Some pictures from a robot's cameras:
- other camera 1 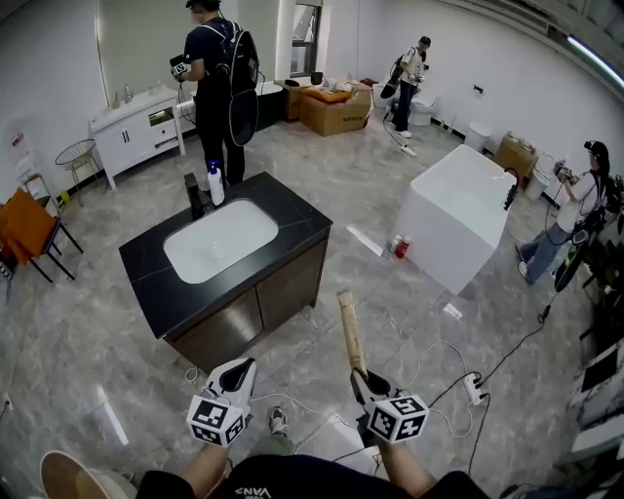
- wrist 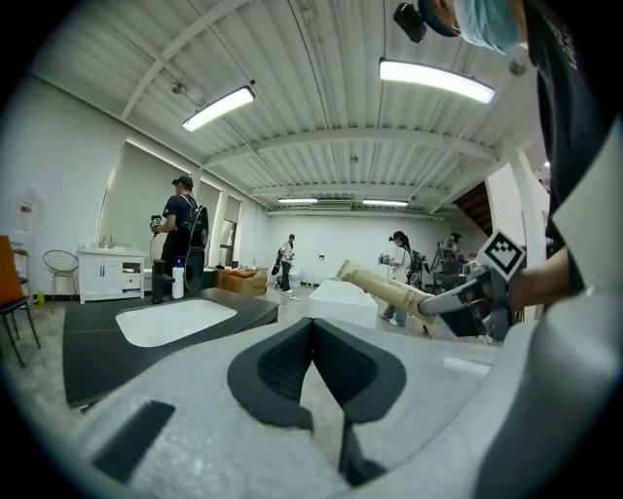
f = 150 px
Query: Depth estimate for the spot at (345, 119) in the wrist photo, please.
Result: 1.69 m
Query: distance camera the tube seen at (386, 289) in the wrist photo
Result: 0.25 m
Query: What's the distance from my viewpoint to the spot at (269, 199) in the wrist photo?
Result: 4.86 m
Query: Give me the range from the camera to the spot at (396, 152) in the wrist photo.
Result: 2.19 m
